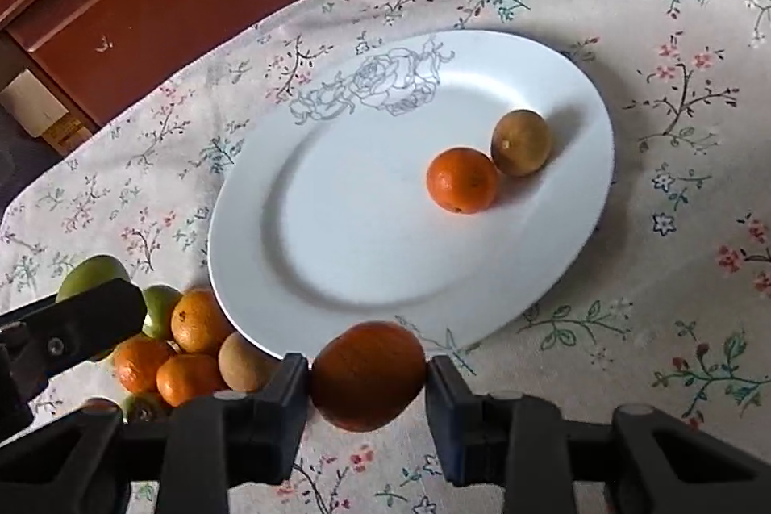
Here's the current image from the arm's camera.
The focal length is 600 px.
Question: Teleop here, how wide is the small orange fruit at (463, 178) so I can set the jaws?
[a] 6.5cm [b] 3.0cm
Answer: b

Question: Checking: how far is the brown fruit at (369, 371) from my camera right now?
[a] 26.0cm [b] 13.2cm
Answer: b

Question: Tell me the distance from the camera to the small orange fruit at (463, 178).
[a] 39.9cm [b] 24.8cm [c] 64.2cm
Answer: b

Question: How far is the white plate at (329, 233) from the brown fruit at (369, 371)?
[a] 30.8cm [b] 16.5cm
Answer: b

